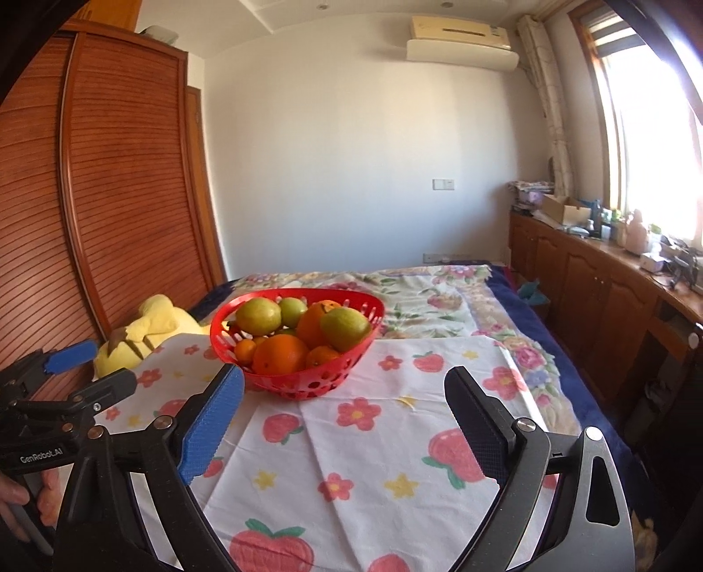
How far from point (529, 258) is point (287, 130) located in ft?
6.89

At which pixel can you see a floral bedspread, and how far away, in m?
(418, 291), 1.239 m

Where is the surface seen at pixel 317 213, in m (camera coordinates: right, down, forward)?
(-0.221, -0.625, 2.118)

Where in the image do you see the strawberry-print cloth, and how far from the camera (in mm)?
[387,462], 244 mm

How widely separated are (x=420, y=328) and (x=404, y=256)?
1.31 meters

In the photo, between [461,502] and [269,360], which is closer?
[461,502]

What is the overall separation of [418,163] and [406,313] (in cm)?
135.6

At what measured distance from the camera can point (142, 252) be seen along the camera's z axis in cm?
84.9

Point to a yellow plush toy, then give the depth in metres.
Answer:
[150, 330], 0.641 metres

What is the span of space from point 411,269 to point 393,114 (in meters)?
1.25

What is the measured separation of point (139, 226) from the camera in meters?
0.83

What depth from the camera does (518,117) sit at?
1.51 m

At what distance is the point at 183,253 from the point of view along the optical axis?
1.11 metres

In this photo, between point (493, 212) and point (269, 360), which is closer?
point (269, 360)

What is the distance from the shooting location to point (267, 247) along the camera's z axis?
2294mm

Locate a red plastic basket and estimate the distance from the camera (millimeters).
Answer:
(352, 357), 285 millimeters

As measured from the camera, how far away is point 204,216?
2.06 meters

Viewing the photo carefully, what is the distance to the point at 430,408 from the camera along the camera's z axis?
0.31 metres

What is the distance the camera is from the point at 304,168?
1.97 m

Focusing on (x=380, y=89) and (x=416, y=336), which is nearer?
(x=416, y=336)

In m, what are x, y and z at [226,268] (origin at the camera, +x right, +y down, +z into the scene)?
(-1.141, -0.221, 2.430)
